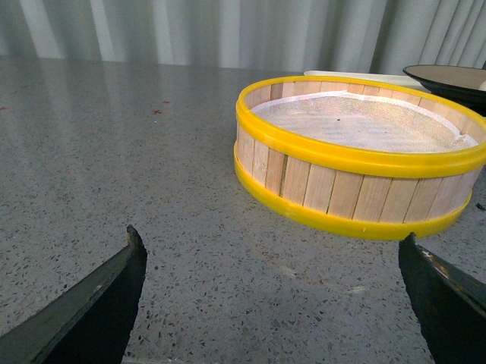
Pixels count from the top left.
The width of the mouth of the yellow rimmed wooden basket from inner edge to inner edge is 0.215 meters.
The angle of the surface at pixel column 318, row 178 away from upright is 3°.
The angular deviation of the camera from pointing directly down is 59°.
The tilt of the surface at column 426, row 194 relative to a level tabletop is 90°.
